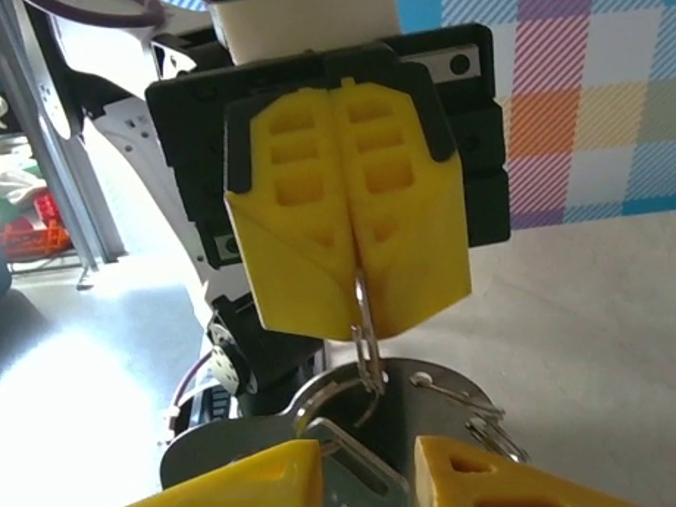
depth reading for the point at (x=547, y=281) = 26.0 in
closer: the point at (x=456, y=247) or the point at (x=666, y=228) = The point at (x=456, y=247)
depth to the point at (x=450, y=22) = 25.6 in
